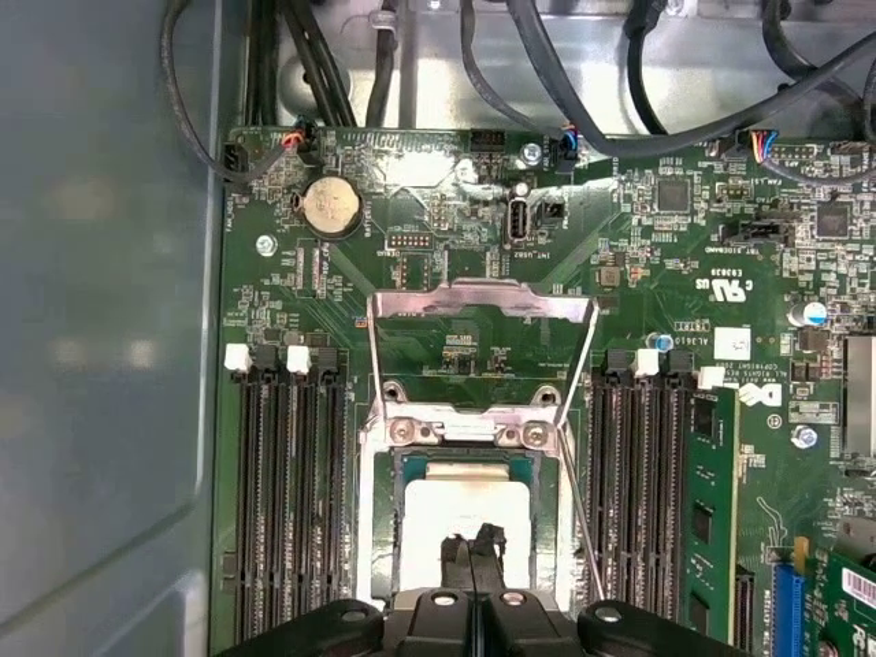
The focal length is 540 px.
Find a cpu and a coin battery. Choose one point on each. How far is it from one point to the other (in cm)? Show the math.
Cpu: at (466, 505), depth ≈ 18.6 cm
Coin battery: at (330, 205), depth ≈ 19.1 cm
Gap across the image ≈ 11.4 cm
Depth gap = 19.1 - 18.6 = 0.5 cm
Straight-line distance = sqrt(gap across the image^2 + depth gap^2) = sqrt(11.4^2 + 0.5^2) = 11.4 cm
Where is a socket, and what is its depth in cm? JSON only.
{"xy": [379, 479], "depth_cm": 19.3}
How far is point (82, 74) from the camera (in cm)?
12.3
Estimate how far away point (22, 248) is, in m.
0.11
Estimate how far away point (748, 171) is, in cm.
19.6
